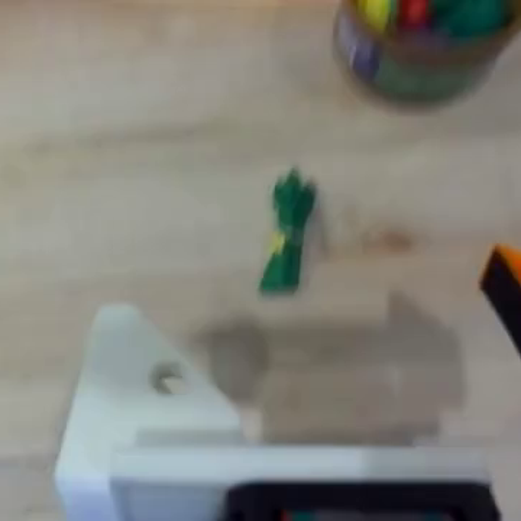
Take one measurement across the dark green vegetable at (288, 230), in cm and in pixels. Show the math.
True span ≈ 10.7 cm
Opposite edges: (280, 293), (297, 170)
Apparent span = √((297 − 280)² + (293 − 170)²) = 124 px
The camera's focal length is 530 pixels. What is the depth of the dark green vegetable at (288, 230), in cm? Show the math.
Distance from the camera = focal length × true span / apparent span = 530 × 10.7 / 124 = 45.7 cm
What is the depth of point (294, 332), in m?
0.418
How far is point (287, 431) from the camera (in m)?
0.400
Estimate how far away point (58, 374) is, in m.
0.430
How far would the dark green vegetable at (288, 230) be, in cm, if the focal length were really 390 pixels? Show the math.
Distance from the camera = focal length × true span / apparent span = 390 × 10.7 / 124 = 33.7 cm
